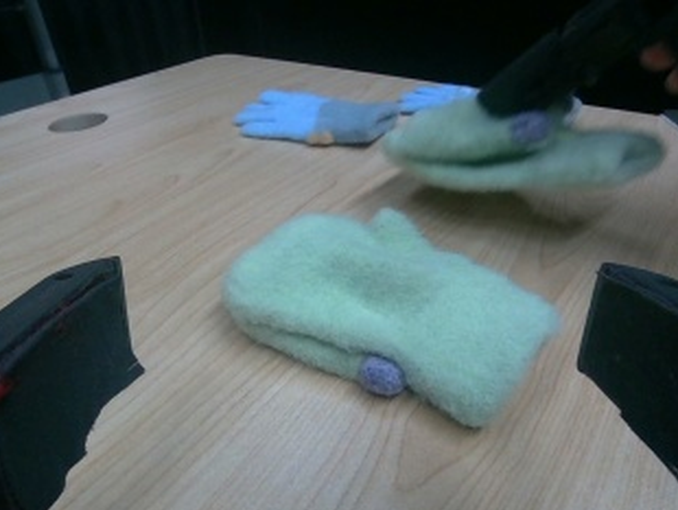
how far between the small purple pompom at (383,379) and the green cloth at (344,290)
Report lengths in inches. about 1.4 inches
